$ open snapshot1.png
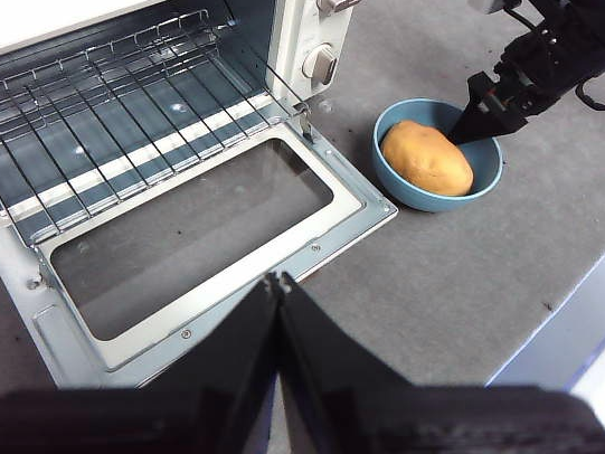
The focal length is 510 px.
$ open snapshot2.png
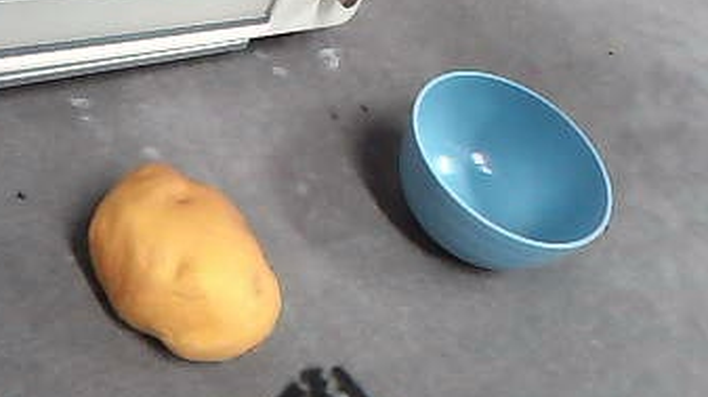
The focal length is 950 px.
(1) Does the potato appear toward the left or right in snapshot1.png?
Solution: right
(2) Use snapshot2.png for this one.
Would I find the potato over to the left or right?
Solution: left
